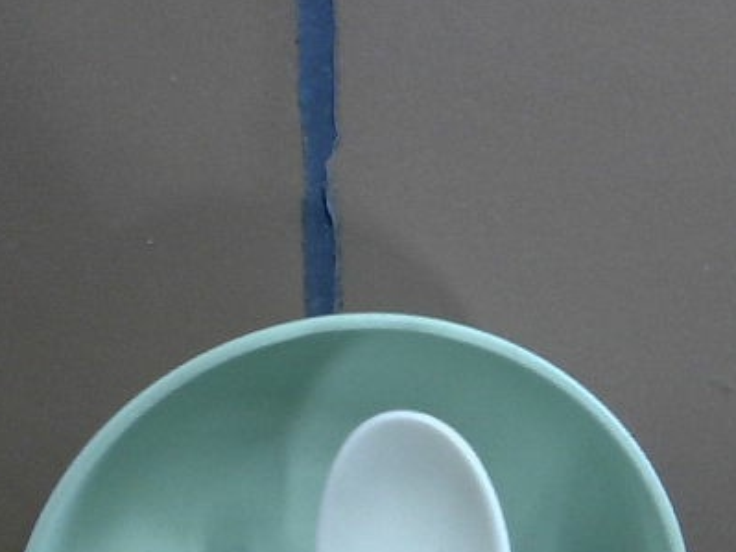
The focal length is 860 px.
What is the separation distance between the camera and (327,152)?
0.21 m

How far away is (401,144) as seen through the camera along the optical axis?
214 millimetres

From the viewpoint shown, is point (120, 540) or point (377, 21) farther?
point (377, 21)

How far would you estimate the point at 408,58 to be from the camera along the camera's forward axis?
8.35 inches

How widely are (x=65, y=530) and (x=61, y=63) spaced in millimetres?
107

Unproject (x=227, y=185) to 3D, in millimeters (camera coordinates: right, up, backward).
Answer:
(-34, 22, -209)

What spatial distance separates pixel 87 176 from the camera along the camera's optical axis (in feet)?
0.67

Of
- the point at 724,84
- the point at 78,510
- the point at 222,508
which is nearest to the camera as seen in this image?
the point at 78,510

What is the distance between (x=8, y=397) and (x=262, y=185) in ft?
0.27

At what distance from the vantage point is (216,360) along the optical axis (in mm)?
180

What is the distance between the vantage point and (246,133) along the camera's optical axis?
8.21 inches

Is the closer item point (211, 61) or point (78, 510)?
point (78, 510)

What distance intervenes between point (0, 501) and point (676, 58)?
20.2 cm

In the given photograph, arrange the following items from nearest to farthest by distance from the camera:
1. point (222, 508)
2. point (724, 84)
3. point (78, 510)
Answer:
point (78, 510) → point (222, 508) → point (724, 84)

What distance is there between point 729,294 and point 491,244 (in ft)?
0.21

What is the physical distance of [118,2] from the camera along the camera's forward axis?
203 mm

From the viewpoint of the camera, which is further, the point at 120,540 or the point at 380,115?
the point at 380,115

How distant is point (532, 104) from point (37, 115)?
0.12 metres

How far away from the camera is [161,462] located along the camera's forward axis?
0.622 feet

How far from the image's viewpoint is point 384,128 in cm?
21.3

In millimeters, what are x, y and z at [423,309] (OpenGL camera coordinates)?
(14, -8, -218)

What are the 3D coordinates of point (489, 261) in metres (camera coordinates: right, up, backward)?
(0.031, 0.004, -0.219)

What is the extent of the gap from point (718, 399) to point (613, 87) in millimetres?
87
